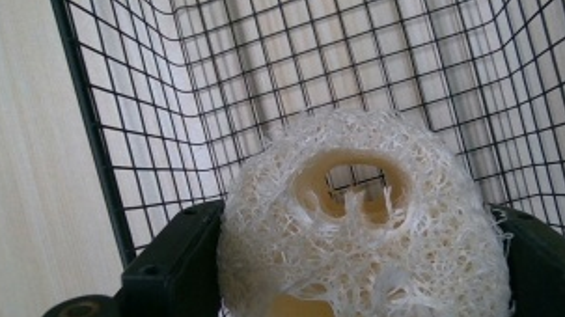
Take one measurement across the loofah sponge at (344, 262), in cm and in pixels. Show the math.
Real size: about 5.9 cm
Opposite edges: (221, 287), (499, 232)
Apparent size = sqrt((499 - 221)^2 + (287 - 232)^2) = 283 px
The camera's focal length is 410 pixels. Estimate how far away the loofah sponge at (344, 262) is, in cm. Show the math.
Depth = focal length * real size / apparent size = 410 * 5.9 / 283 = 8.5 cm
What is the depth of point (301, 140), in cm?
8.5
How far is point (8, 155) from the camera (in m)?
0.21
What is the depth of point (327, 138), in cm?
8.4
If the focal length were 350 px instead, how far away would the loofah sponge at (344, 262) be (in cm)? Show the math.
Depth = focal length * real size / apparent size = 350 * 5.9 / 283 = 7.3 cm
